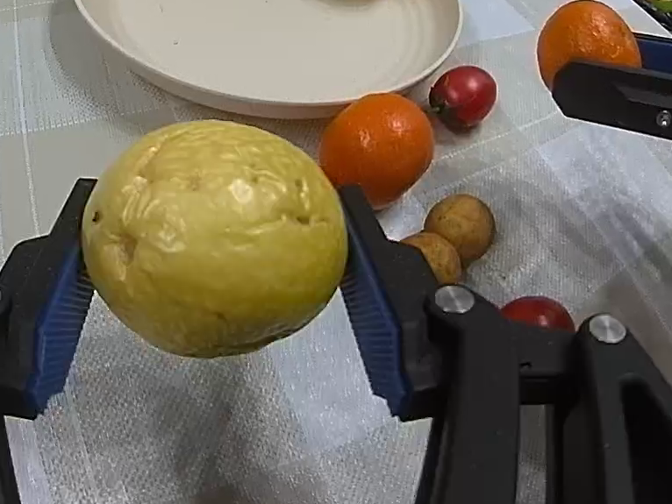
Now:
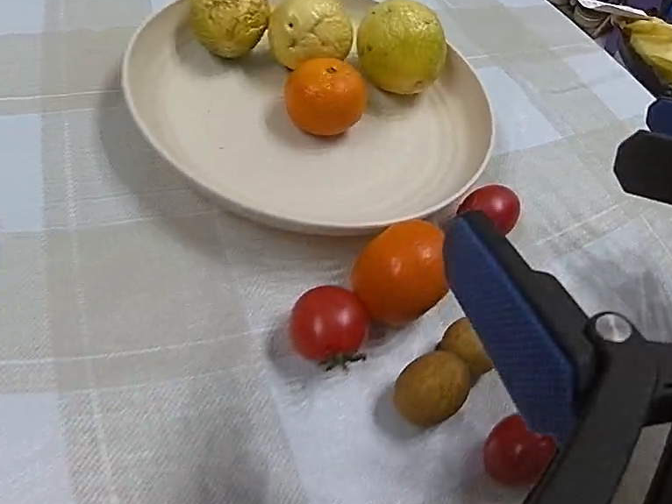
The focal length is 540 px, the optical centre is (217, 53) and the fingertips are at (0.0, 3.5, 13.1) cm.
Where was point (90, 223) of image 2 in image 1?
[42, 125]
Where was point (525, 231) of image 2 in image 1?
[505, 116]
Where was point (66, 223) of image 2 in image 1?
[17, 128]
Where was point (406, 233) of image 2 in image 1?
[374, 104]
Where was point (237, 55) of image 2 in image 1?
out of view
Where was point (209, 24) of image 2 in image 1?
out of view
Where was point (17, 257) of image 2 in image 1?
out of view
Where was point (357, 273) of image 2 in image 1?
[325, 148]
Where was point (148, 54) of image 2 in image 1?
out of view
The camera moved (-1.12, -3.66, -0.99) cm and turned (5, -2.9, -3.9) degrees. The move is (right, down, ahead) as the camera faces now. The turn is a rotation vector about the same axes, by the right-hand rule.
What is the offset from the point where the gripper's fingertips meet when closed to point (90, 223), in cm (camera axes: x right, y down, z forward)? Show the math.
Same point in image 1: (42, 125)
Lens distortion: too large to triangulate
Estimated depth ≈ 27.0 cm
Right of the camera ≈ -6.7 cm
Down from the camera ≈ 9.0 cm
Offset = (right, down, depth) - fingertips = (-6.7, 9.0, 27.0) - (0.0, 3.5, 13.1) = (-6.7, 5.5, 13.9) cm
Is that point where the fingertips would close? no
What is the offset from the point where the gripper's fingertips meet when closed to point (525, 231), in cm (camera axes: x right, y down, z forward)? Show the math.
Same point in image 1: (505, 116)
Lens distortion: too large to triangulate
Estimated depth ≈ 27.8 cm
Right of the camera ≈ 18.9 cm
Down from the camera ≈ 10.9 cm
Offset = (right, down, depth) - fingertips = (18.9, 10.9, 27.8) - (0.0, 3.5, 13.1) = (18.9, 7.4, 14.7) cm
Is that point where the fingertips would close? no
